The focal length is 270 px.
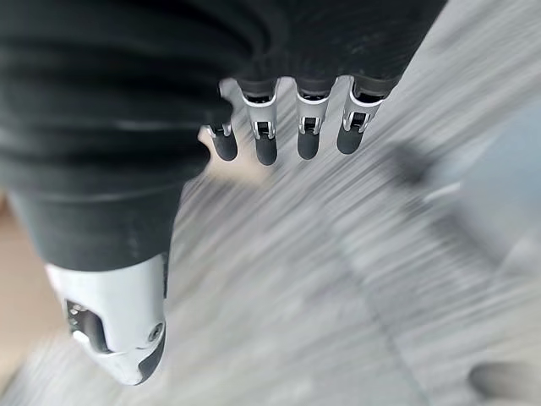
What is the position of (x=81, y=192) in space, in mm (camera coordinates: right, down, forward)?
(-32, -4, 48)

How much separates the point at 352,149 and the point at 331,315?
547mm

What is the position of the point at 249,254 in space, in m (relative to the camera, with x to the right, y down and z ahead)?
(-0.023, 0.113, 0.788)

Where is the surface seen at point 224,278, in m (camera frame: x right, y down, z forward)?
(-0.106, 0.199, 0.847)

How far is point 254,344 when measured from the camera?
77.8 cm

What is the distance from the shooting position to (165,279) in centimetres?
8.5

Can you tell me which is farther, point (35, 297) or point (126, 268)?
point (35, 297)

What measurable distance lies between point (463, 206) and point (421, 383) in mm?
361

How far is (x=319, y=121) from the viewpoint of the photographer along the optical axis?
166 millimetres

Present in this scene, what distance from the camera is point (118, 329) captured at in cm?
7.8

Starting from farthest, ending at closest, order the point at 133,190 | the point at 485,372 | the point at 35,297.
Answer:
the point at 35,297
the point at 485,372
the point at 133,190

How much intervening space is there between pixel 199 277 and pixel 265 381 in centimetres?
36.9

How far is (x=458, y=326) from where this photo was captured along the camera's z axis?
0.504m

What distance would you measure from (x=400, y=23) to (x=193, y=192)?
0.902m

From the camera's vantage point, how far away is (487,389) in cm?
47.8

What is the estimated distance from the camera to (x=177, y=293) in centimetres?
98.3

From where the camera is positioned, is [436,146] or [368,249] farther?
[368,249]

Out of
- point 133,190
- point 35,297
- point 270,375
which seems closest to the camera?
point 133,190

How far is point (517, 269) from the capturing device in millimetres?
456

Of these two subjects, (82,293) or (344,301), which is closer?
(82,293)

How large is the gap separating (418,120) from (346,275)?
360 mm

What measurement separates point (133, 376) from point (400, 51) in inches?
6.43

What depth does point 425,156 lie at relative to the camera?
532 mm
